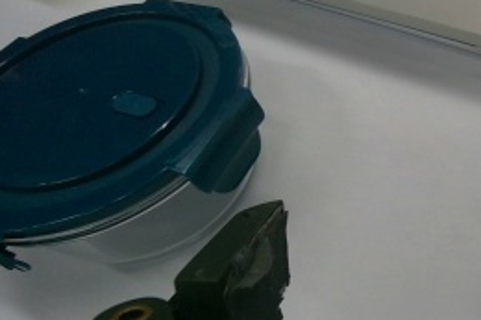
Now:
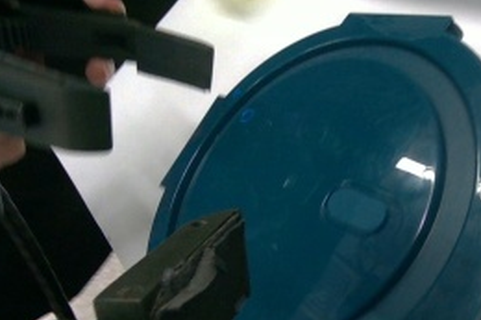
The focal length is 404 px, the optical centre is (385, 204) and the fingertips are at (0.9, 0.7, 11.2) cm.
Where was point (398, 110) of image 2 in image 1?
[174, 53]
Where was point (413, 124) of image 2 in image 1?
[183, 61]
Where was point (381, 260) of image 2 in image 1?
[149, 130]
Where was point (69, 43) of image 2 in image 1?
out of view
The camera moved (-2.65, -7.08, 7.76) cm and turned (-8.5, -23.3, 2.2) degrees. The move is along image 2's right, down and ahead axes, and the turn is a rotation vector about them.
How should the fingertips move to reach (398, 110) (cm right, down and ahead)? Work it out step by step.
Same point in image 1: (174, 53)
Lens distortion: small
Without the rotation = (174, 53) rotated by (8.5, 23.3, -2.2) degrees = (342, 8)
Disparity in y = 8 - 110 = -102 px
Pixels from centre = 8 - 204 = -196 px
Depth = (focal length * move down - pixels from centre * move ahead) / disparity = (404 * (-7.08) - (-196) * 7.76) / (-102) = (-2860.32 - (-1520.96)) / (-102) = -1339.36 / (-102) = 13.1 cm
Right of the camera = (x - centre x) * depth / focal length = (398 - 385) * 13.1 / 404 = 0.4 cm
Down from the camera = (y - centre y) * depth / focal length = (110 - 204) * 13.1 / 404 = -3.0 cm
Offset = (right, down, depth) - fingertips = (0.4, -3.0, 13.1) - (0.9, 0.7, 11.2) = (-0.5, -3.7, 1.9) cm
Would closing now pinch that exact spot? no
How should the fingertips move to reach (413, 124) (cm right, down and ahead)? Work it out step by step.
Same point in image 1: (183, 61)
Lens distortion: small
Without the rotation = (183, 61) rotated by (8.5, 23.3, -2.2) degrees = (350, 14)
Disparity in y = 14 - 124 = -110 px
Pixels from centre = 14 - 204 = -190 px
Depth = (focal length * move down - pixels from centre * move ahead) / disparity = (404 * (-7.08) - (-190) * 7.76) / (-110) = (-2860.32 - (-1474.4)) / (-110) = -1385.92 / (-110) = 12.6 cm
Right of the camera = (x - centre x) * depth / focal length = (413 - 385) * 12.6 / 404 = 0.9 cm
Down from the camera = (y - centre y) * depth / focal length = (124 - 204) * 12.6 / 404 = -2.5 cm
Offset = (right, down, depth) - fingertips = (0.9, -2.5, 12.6) - (0.9, 0.7, 11.2) = (0.0, -3.2, 1.4) cm
Would closing now pinch that exact spot? no
